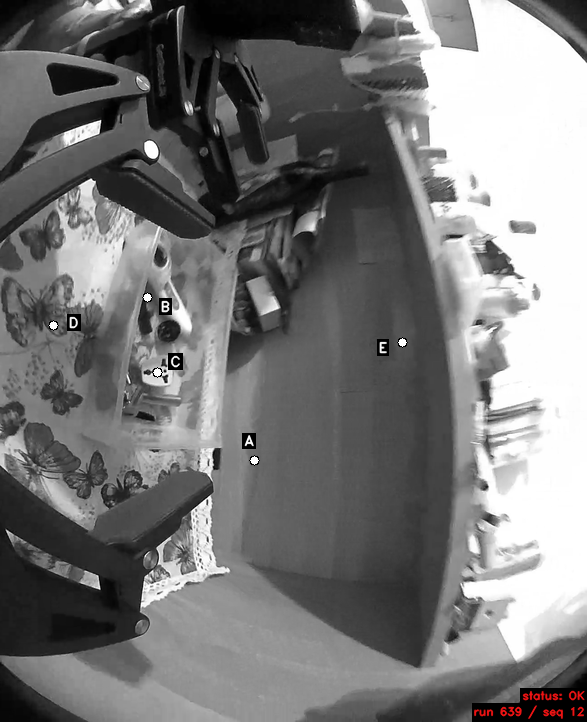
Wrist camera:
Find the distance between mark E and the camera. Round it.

roughly 42 cm

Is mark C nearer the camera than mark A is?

yes

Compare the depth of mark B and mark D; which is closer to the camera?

mark D

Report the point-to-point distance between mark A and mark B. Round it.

roughly 31 cm

